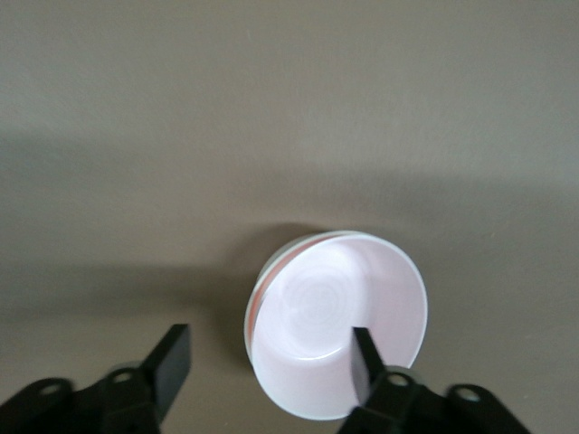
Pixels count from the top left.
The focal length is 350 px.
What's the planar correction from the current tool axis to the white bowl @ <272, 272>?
left by 0.002m; up by 0.027m
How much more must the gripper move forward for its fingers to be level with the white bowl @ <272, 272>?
0.051m
